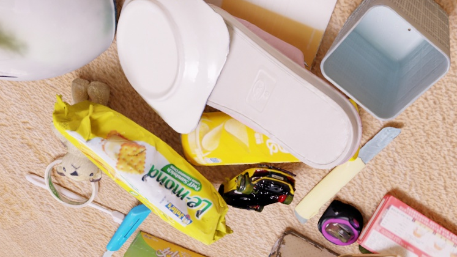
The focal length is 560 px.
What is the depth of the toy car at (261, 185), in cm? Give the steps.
Opposite edges: (219, 186), (293, 197)
Actual size ≈ 9.9 cm
Size in the image = √((293 - 219)² + (197 - 186)²) = 75 px
Distance = focal length × actual size / size in the image = 560 × 9.9 / 75 = 73.9 cm
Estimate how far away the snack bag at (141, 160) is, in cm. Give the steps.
Opposite edges: (56, 96), (230, 233)
Actual size ≈ 28.4 cm
Size in the image = √((230 - 56)² + (233 - 96)²) = 221 px
Distance = focal length × actual size / size in the image = 560 × 28.4 / 221 = 72.0 cm
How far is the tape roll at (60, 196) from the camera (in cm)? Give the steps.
Opposite edges: (46, 167), (94, 199)
Actual size ≈ 9.1 cm
Size in the image = √((94 - 46)² + (199 - 167)²) = 58 px
Distance = focal length × actual size / size in the image = 560 × 9.1 / 58 = 87.9 cm
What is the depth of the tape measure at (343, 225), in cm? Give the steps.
Opposite edges: (352, 205), (330, 242)
Actual size ≈ 5.8 cm
Size in the image = √((352 - 330)² + (242 - 205)²) = 43 px
Distance = focal length × actual size / size in the image = 560 × 5.8 / 43 = 75.5 cm
